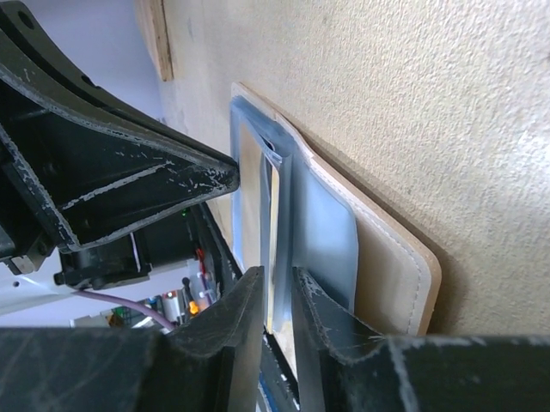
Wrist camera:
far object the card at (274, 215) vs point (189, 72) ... Point (189, 72)
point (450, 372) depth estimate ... 3.0 cm
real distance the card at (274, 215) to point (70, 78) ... 10.7 cm
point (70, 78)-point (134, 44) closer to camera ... Point (70, 78)
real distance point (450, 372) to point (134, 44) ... 67.1 cm
